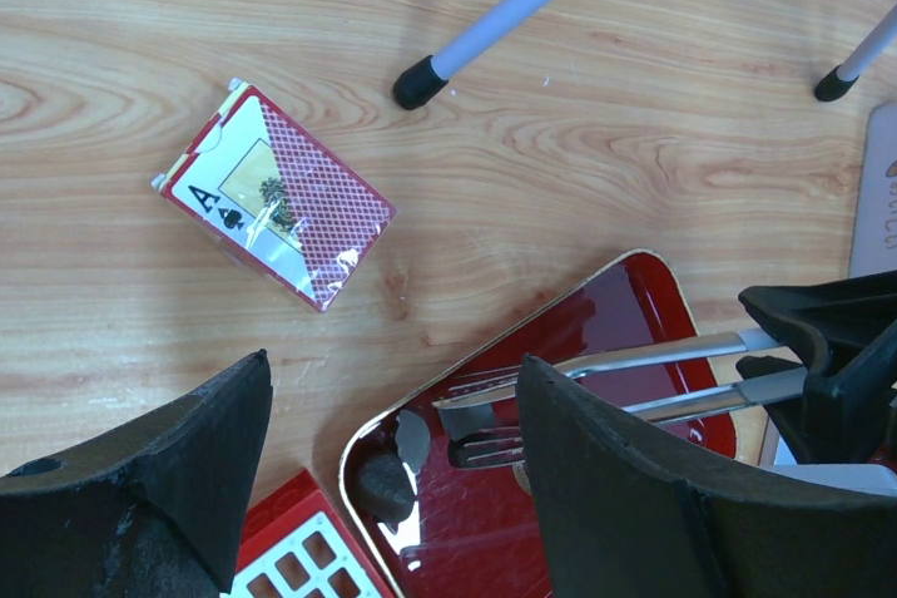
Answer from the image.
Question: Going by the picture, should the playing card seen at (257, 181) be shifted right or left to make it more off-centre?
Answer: left

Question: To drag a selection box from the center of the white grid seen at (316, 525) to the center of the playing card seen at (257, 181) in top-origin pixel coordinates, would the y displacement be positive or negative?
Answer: negative

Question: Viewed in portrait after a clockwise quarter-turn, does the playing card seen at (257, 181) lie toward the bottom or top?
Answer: top

